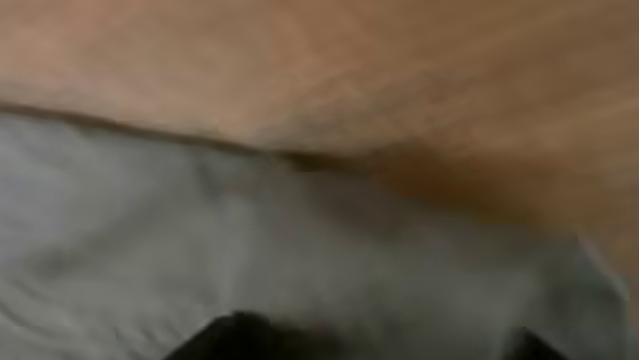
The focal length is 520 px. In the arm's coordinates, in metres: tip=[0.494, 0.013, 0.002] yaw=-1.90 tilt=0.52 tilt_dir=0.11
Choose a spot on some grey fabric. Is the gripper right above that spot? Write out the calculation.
Grey fabric: at (180, 249)
Where the gripper would land: (376, 329)
Offset right in the image ≈ -0.047 m
Offset up in the image ≈ 0.013 m
Image right, in the arm's axes = (cos(yaw), sin(yaw)) = (cos(-1.90), sin(-1.90)) = (-0.323, -0.946)
Image up, in the arm's axes = (-sin(yaw), cos(yaw)) = (0.946, -0.323)
Move = offset right · image right + offset up · image up = -0.047 · (-0.323, -0.946) + 0.013 · (0.946, -0.323) = (0.027, 0.040) m
Target = tip + move = (0.494, 0.013) + (0.027, 0.040) = (0.521, 0.053) m
Length of the move = √(0.027² + 0.040²) = 0.048 m
Lined up (within 0.02 m)? 0.048 ≥ 0.02, so no
